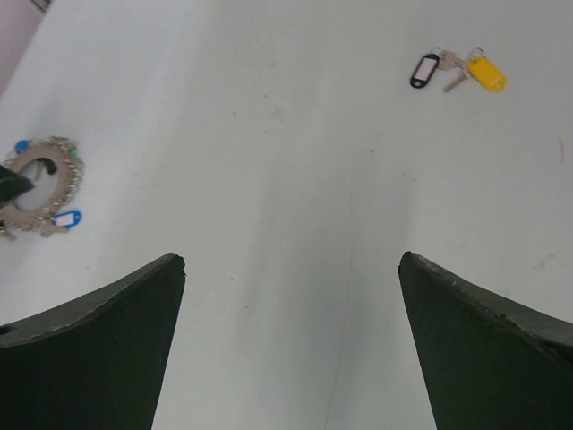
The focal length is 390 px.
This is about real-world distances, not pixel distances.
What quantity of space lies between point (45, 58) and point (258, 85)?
0.449 meters

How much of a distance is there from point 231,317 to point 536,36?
1.496 feet

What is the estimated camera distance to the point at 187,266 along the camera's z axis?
44.9cm

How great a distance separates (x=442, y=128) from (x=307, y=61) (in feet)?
0.657

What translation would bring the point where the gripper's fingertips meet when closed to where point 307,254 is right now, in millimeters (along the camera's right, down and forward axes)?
(20, 25, 260)

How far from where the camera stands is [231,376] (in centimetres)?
38.8

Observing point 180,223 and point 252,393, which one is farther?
point 180,223

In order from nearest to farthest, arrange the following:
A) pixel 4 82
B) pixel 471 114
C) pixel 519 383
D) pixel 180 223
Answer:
pixel 519 383
pixel 471 114
pixel 180 223
pixel 4 82

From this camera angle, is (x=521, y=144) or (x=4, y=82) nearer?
(x=521, y=144)

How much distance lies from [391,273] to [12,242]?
20.69 inches

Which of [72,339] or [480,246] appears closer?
[72,339]

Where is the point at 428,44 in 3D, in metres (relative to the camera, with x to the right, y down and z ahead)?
(0.171, -0.205, 0.458)

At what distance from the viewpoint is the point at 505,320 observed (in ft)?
0.271

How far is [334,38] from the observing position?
0.507 metres

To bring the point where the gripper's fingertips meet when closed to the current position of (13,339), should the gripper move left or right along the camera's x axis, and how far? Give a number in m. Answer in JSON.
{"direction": "left", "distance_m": 0.048}

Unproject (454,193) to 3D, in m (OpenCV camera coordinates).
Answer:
(0.170, -0.022, 0.385)

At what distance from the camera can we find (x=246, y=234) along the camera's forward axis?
17.34 inches

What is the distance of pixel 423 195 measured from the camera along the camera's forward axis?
394mm

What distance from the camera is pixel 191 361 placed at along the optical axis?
1.332 ft

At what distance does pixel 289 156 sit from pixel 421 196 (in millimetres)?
159

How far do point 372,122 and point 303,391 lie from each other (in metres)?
0.298

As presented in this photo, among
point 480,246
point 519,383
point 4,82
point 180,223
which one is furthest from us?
point 4,82

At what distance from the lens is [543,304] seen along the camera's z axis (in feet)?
1.071

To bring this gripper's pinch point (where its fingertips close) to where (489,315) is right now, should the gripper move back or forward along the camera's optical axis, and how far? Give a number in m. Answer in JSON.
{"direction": "back", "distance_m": 0.064}

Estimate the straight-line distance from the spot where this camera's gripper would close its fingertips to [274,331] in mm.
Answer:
262

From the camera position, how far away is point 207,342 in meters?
0.408

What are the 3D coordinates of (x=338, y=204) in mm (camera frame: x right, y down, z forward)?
(57, -11, 419)
